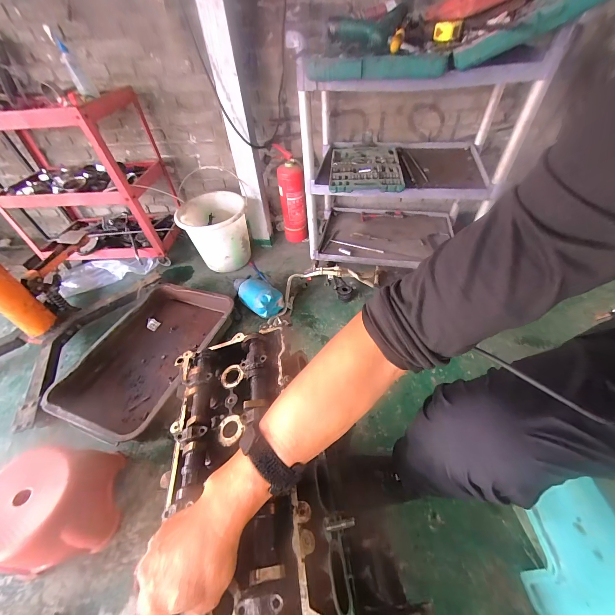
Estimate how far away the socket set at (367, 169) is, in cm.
113.8
